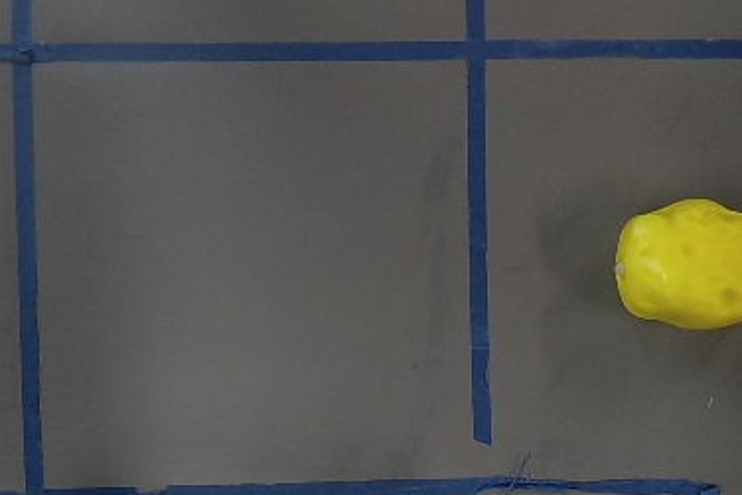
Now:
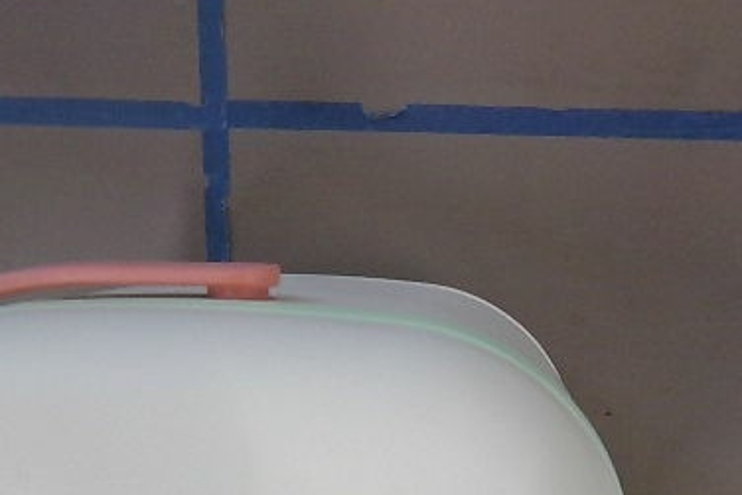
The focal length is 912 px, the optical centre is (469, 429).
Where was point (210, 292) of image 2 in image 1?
out of view
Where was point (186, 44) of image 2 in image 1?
[15, 455]
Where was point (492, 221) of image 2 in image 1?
out of view
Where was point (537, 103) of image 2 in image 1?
[254, 481]
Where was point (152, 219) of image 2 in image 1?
out of view
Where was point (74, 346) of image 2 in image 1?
out of view
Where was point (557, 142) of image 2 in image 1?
out of view
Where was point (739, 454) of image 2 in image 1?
out of view
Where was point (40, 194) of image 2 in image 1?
out of view
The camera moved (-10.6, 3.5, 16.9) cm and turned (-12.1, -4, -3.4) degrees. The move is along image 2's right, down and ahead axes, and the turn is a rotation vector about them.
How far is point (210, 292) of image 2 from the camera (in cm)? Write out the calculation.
Same point in image 1: out of view, so can't triangulate
Estimated depth ~ 20.8 cm
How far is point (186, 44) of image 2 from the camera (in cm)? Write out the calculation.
Same point in image 1: (15, 455)
Lens distortion: small
Corrected for the turn = (15, 455) rotated by (12.1, 4, 3.4) degrees = (89, 238)
Shift in y = 238 - 44 = 194 px
Pixels from centre = 238 - 429 = -191 px
Depth = (focal length * move down - pixels from centre * move ahead) / shift = (912 * 3.5 - (-191) * 16.9) / 194 = (3192 - (-3227.9)) / 194 = 6419.9 / 194 = 33.1 cm
